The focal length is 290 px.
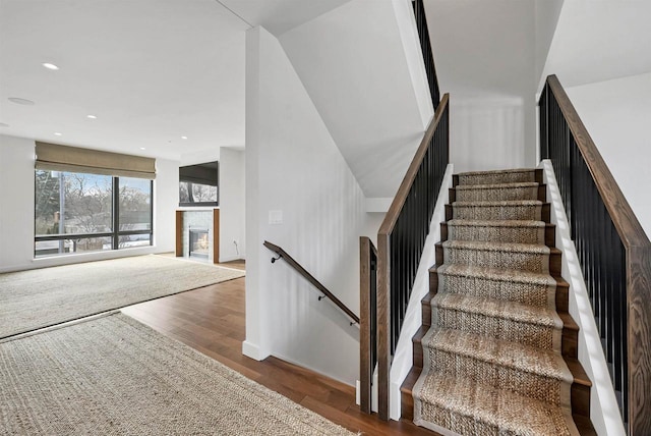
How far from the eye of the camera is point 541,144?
9.50 feet

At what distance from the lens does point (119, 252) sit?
674 cm

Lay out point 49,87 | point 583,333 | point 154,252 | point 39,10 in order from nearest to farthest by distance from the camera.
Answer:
point 583,333 → point 39,10 → point 49,87 → point 154,252

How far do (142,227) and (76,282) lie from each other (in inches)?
120

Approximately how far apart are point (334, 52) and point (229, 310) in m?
2.88

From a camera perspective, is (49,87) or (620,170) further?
(49,87)

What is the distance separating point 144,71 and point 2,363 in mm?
2754

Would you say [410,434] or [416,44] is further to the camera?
[416,44]

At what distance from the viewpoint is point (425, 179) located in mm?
2299

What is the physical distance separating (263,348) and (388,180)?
2.28 metres

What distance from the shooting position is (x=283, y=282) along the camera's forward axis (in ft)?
8.16

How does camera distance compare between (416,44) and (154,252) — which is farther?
(154,252)

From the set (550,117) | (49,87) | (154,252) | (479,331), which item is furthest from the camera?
(154,252)

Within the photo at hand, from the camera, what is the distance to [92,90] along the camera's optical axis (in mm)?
3348

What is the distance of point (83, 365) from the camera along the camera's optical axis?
6.89 ft

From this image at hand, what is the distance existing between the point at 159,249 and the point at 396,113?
7206 millimetres

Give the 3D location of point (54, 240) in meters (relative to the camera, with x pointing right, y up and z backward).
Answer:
(-5.53, -0.47, -5.88)

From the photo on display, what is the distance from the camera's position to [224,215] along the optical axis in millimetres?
6332

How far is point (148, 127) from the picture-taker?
15.9 ft

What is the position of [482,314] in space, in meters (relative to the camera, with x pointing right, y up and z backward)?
(0.93, -0.57, -1.71)

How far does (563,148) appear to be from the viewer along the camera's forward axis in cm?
211

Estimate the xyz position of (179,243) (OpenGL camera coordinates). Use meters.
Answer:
(-3.54, -0.63, -6.99)

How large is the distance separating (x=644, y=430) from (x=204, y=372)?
87.1 inches
